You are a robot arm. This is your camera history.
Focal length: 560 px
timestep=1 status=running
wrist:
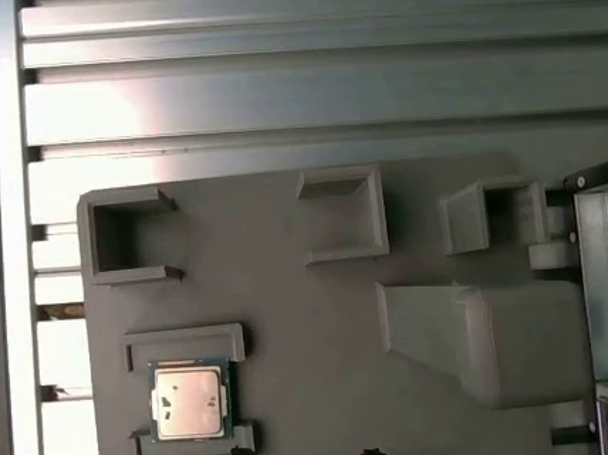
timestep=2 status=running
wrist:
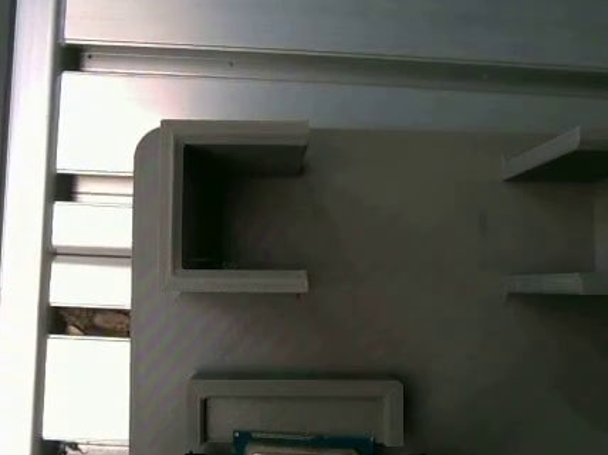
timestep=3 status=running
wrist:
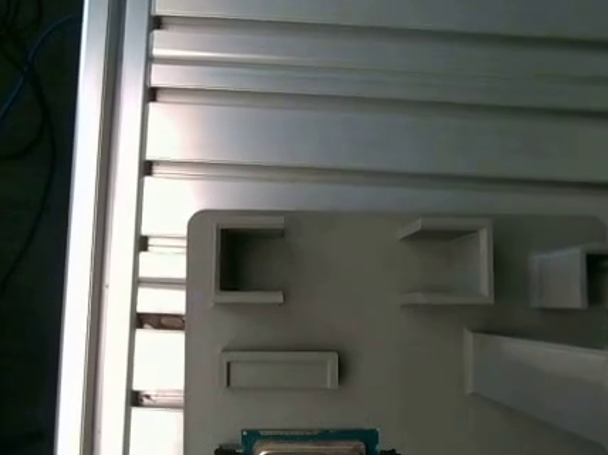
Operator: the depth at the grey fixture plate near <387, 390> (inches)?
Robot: Approximately 11.1 inches.
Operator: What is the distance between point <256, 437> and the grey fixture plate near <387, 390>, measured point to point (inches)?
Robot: Approximately 5.7 inches.
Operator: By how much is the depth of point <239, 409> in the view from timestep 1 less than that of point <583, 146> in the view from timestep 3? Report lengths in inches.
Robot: 1.9 inches.
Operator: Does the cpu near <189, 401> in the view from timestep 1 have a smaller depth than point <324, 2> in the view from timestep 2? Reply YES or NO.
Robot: NO.
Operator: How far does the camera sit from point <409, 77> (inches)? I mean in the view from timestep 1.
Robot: Approximately 11.5 inches.
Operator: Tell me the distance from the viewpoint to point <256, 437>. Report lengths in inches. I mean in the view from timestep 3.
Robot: Approximately 5.8 inches.
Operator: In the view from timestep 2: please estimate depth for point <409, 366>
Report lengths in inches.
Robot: Approximately 6.4 inches.
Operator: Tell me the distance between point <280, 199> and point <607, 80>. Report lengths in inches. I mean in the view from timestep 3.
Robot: Approximately 7.5 inches.
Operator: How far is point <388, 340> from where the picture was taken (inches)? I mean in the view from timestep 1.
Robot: Approximately 10.6 inches.
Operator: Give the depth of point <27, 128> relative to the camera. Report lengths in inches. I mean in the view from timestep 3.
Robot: Approximately 44.3 inches.
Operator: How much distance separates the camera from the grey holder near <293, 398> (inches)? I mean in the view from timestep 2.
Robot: Approximately 5.9 inches.
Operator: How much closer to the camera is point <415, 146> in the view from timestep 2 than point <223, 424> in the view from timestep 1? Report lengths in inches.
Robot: 3.3 inches.
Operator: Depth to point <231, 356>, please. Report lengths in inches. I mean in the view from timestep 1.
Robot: Approximately 10.1 inches.
